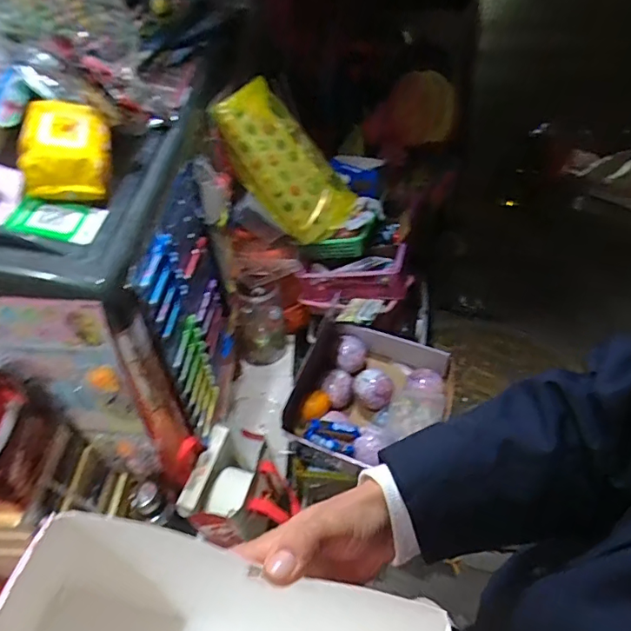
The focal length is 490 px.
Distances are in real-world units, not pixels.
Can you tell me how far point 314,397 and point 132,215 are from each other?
0.583 meters

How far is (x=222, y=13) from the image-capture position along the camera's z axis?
1423 mm

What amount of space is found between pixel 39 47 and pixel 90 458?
2.417 feet

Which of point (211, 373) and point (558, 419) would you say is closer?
point (558, 419)

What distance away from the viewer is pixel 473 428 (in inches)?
13.53

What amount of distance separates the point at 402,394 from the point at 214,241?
0.546 metres

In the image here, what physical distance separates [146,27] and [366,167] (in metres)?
0.641

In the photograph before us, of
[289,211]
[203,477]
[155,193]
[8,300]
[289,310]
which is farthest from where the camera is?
[289,310]

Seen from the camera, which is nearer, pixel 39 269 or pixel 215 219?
pixel 39 269

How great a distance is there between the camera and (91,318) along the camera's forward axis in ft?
2.247

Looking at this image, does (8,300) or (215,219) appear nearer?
(8,300)

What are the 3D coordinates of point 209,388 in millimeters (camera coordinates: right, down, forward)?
(-228, 158, 1062)

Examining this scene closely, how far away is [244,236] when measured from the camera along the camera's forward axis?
132.6 cm

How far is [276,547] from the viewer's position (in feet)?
0.862

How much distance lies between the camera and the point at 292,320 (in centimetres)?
149.4

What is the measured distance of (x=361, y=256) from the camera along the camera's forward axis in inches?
50.54

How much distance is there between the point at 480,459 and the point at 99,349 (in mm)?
588

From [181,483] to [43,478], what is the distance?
28.7 cm

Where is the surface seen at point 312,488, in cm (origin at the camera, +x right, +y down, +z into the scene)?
(-0.8, 44.9, 127.5)

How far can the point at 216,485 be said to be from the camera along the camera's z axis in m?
1.078

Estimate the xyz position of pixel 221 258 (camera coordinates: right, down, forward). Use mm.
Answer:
(-216, -130, 1128)

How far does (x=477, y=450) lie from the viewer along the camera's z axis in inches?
13.11

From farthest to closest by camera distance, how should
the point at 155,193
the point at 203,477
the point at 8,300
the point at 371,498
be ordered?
the point at 203,477
the point at 155,193
the point at 8,300
the point at 371,498
